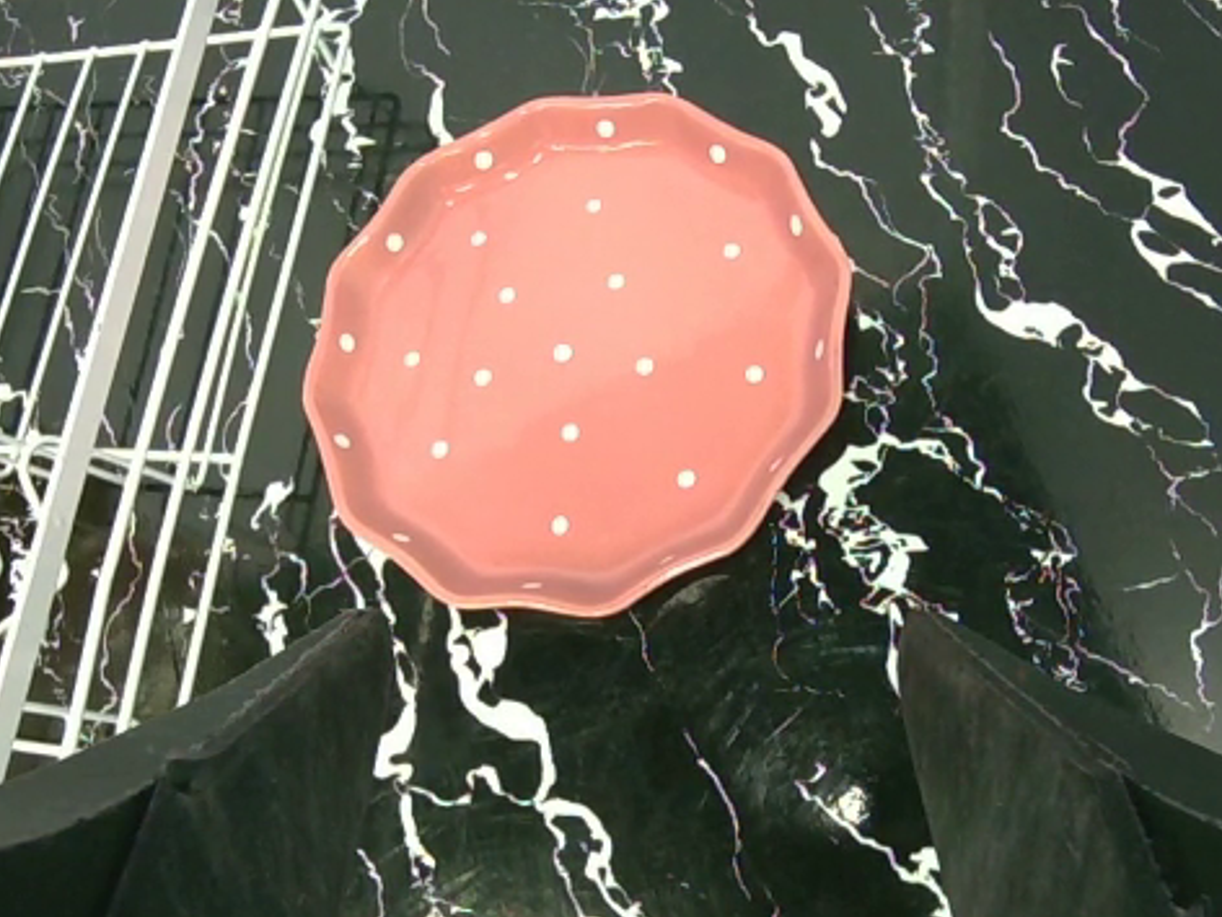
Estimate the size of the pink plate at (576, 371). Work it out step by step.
Actual size ≈ 19.1 cm
Edge pixels: (409, 571), (746, 135)
Size in the image = √((746 − 409)² + (571 − 135)²) = 551 px
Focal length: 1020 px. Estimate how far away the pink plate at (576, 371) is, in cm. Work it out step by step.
Depth = focal length × actual size / size in the image = 1020 × 19.1 / 551 = 35.4 cm
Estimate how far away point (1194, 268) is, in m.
0.332
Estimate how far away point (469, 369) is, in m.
0.373
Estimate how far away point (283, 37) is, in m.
0.456
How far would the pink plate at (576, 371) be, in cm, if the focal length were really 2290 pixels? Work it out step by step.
Depth = focal length × actual size / size in the image = 2290 × 19.1 / 551 = 79.4 cm
